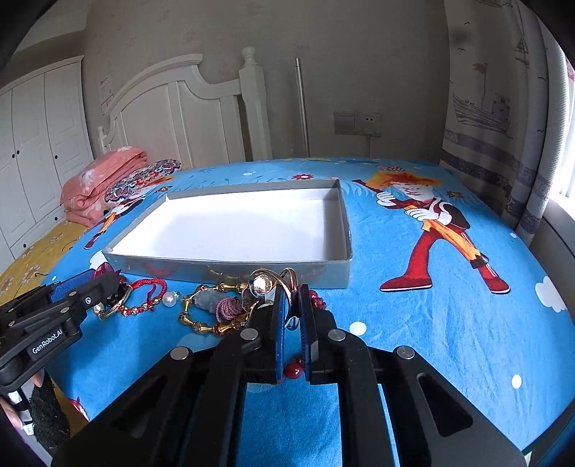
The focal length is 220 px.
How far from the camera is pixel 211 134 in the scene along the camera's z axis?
885mm

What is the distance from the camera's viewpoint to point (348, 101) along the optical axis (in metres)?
0.671

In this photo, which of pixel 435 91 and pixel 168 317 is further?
pixel 435 91

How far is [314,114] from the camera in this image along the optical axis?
74.2 cm

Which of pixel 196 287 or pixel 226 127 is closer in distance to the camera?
pixel 196 287

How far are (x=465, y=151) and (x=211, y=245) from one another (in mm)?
559

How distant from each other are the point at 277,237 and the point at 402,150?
27.57 inches

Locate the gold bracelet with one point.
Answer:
(201, 323)

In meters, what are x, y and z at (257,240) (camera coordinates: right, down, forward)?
(-0.036, 0.003, 0.249)

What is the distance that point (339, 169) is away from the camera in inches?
17.27

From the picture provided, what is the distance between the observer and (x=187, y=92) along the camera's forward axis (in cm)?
79.2

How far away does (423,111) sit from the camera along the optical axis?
58.4cm

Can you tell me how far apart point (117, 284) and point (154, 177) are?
710mm

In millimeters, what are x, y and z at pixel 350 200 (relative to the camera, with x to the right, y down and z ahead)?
(89, -54, 312)

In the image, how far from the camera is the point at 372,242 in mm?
228

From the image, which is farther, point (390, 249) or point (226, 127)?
point (226, 127)

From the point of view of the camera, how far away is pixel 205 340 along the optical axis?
14.9 cm

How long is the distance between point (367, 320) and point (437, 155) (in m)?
0.792
